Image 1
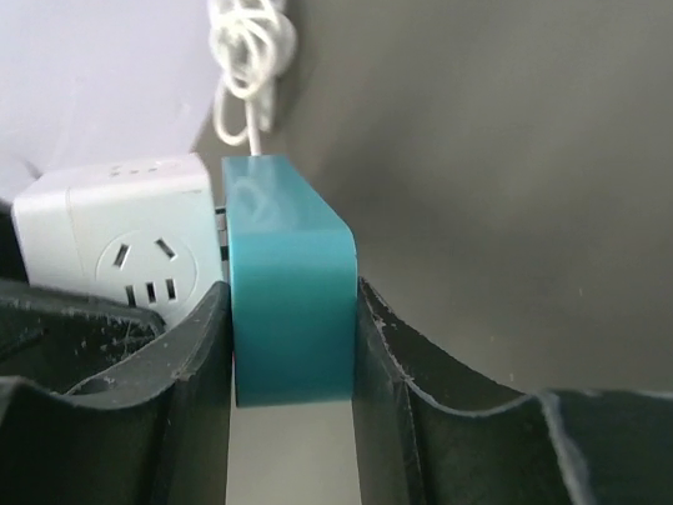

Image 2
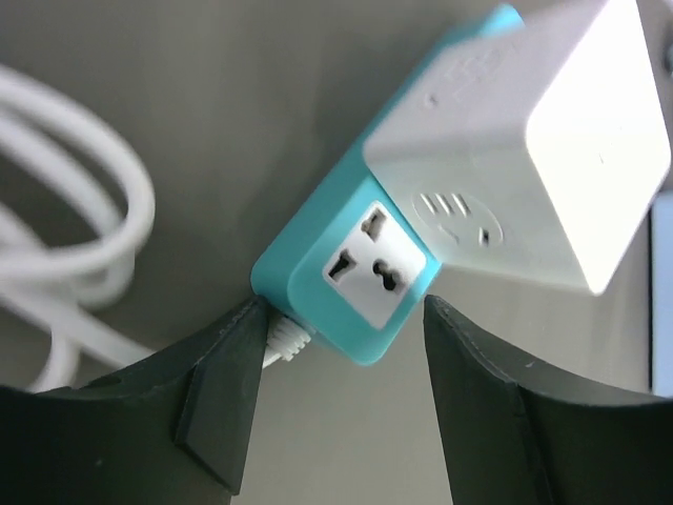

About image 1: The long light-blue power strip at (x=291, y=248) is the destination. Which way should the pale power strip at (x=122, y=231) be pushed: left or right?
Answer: right
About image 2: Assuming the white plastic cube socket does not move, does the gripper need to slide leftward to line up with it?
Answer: no
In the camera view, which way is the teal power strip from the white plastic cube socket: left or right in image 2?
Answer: left
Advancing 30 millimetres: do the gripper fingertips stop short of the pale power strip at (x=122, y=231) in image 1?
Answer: no
